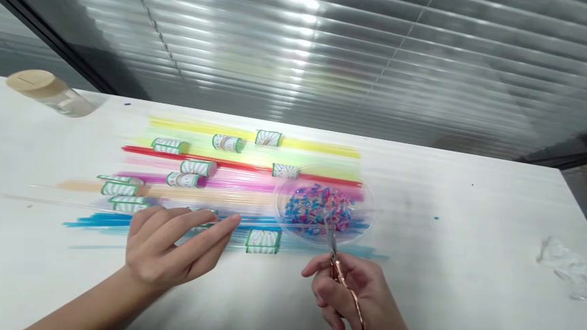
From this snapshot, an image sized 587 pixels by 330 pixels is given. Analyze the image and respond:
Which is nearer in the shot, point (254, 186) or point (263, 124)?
point (254, 186)

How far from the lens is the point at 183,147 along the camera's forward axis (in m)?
0.352

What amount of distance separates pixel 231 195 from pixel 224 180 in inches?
1.35

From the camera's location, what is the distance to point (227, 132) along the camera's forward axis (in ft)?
1.281

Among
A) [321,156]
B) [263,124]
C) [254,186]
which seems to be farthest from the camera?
[263,124]

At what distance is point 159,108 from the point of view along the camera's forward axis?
39.8 cm

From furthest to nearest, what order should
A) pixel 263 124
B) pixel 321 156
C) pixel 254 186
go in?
pixel 263 124
pixel 321 156
pixel 254 186

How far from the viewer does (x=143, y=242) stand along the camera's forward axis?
197 mm

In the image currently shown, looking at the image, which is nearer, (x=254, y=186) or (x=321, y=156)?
(x=254, y=186)

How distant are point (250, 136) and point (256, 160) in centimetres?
6.3

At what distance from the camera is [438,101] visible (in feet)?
1.323

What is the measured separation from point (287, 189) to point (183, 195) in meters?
0.152

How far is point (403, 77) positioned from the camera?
0.357m

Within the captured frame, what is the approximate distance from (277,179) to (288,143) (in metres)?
0.093

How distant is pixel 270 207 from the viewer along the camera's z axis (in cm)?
32.2

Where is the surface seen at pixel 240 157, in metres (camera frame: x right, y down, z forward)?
(-0.088, -0.018, 0.368)

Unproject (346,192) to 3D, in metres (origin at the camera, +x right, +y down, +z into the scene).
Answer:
(0.085, 0.058, 0.337)

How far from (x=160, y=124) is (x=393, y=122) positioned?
0.498m

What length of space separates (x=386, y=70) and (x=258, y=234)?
408 millimetres

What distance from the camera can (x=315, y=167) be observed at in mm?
364

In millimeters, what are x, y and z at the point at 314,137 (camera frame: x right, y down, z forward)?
(42, -69, 401)

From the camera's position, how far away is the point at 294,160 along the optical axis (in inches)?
14.62
